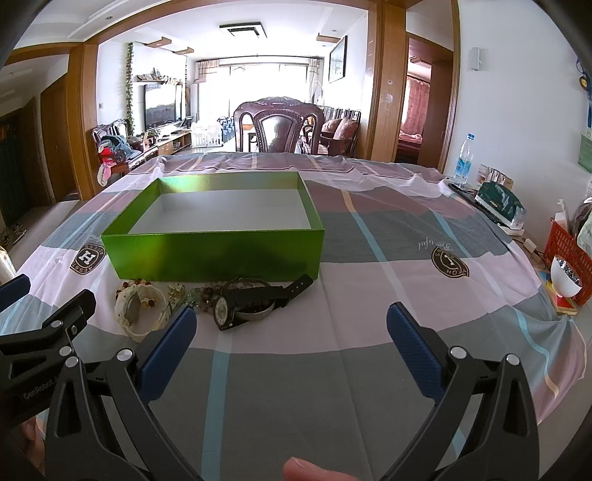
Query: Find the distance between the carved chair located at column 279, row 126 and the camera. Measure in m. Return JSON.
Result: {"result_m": 1.03}
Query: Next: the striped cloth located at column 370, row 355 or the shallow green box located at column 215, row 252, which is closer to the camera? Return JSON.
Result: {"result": "striped cloth"}
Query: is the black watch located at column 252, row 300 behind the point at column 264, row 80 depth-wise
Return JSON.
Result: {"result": false}
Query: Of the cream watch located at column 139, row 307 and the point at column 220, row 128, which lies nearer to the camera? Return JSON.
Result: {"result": "cream watch located at column 139, row 307"}
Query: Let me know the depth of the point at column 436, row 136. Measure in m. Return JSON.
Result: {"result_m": 2.50}
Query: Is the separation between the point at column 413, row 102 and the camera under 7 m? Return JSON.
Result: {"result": true}
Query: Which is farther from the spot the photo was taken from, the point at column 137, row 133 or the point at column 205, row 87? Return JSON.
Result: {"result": "point at column 205, row 87"}
